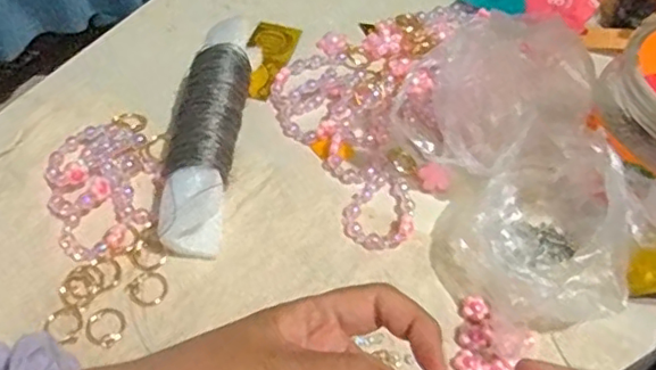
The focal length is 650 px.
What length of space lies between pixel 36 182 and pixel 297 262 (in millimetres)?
181

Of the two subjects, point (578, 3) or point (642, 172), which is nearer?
point (642, 172)

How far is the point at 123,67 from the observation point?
0.49m

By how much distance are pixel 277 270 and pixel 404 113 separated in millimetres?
149

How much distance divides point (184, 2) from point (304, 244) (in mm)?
258

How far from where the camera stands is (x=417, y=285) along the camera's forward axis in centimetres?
40.1

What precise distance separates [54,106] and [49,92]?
0.01m

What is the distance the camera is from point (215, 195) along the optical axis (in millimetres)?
379

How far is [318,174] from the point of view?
0.45 m

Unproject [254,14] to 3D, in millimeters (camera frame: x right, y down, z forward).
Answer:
(-63, -146, 546)

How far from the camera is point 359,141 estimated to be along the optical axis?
0.47m

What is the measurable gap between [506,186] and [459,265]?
0.06 meters

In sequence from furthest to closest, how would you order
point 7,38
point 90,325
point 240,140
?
1. point 7,38
2. point 240,140
3. point 90,325

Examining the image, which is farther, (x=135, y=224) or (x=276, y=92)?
(x=276, y=92)

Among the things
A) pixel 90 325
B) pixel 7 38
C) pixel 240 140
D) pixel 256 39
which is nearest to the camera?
pixel 90 325

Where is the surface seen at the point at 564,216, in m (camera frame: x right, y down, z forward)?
(0.155, 0.021, 0.435)

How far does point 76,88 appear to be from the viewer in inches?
18.72

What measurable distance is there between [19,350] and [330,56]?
12.62 inches

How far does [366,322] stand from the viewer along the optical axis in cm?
30.4

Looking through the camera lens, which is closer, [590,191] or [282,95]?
[590,191]

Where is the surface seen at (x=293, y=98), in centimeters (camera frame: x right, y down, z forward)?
(-2.5, -6.4, 47.6)

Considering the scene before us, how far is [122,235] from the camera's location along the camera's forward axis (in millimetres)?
405

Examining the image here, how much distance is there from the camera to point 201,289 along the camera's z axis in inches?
15.53
